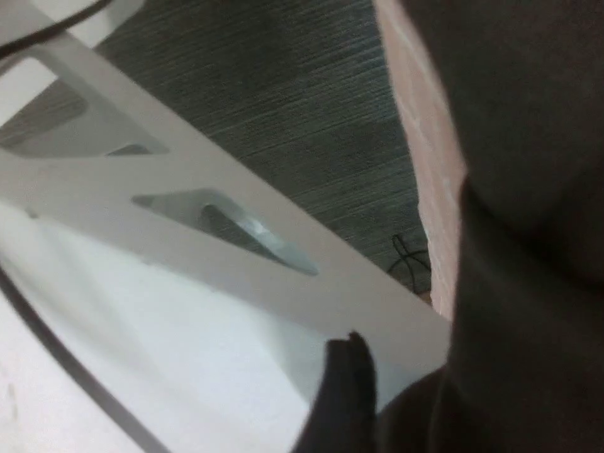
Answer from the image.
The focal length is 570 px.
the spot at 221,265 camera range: 16.5 cm.
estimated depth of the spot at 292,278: 16.9 cm.
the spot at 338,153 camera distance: 88.4 cm.
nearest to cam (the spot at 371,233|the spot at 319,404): The spot at 319,404.
